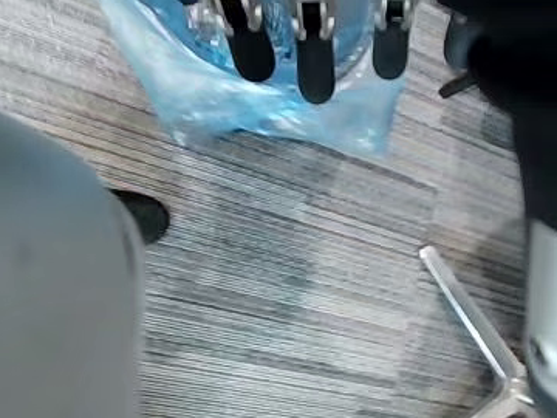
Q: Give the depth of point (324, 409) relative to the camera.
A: around 611 millimeters
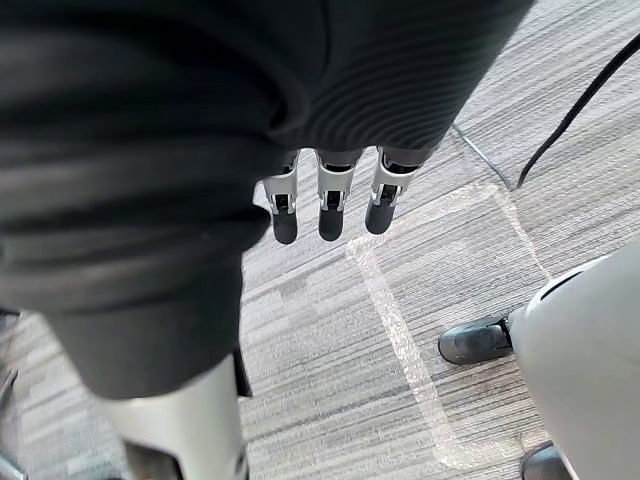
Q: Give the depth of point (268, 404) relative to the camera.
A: around 632 millimeters
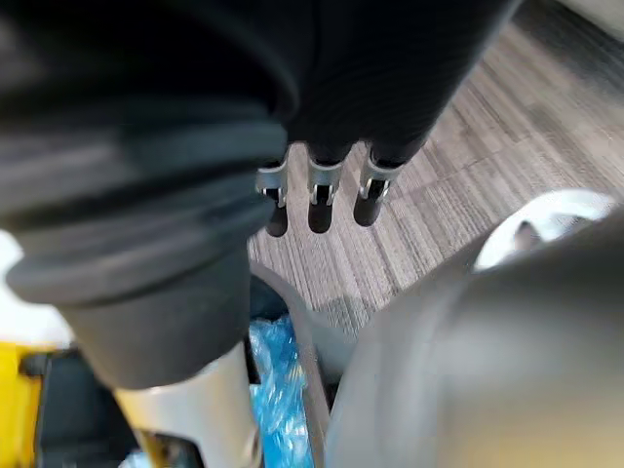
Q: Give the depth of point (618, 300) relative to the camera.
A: around 67 millimeters
